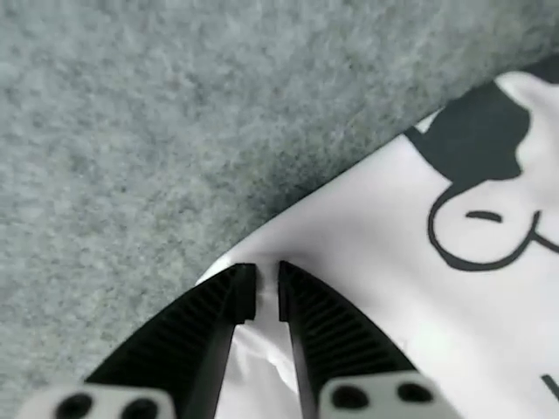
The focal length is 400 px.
**whether pixel (x=53, y=251) is farther from the viewer than pixel (x=532, y=81)
Reply YES or NO.**
YES

**Judge whether pixel (x=493, y=110) lies more than 20 cm away from the camera. Reply YES or NO.**
NO

**How far is pixel (x=86, y=35) from where the picture was taken? Answer in a sentence.**
The distance from the camera to pixel (x=86, y=35) comes out to 9.2 cm.

